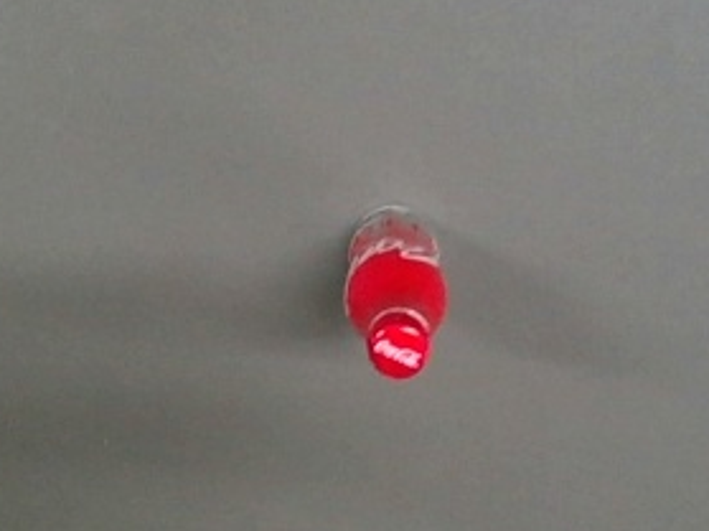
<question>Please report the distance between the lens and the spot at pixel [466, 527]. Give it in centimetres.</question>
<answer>About 65.5 centimetres.</answer>
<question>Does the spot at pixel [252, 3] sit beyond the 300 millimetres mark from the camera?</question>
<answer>Yes.</answer>
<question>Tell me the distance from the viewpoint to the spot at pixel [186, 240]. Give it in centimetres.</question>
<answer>About 60.2 centimetres.</answer>
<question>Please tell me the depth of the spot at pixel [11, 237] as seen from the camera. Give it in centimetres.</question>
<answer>About 60.1 centimetres.</answer>
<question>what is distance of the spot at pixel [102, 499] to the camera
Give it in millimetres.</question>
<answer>About 649 millimetres.</answer>
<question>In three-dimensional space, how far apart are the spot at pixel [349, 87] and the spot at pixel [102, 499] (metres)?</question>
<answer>About 0.317 metres.</answer>
